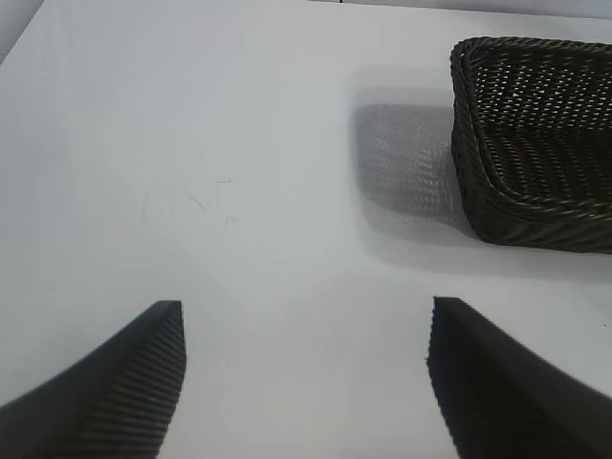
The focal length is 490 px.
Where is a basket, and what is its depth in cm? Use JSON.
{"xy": [532, 129], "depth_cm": 51.7}
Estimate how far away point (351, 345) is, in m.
0.370
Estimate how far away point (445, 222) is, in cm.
44.8
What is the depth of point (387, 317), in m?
0.386
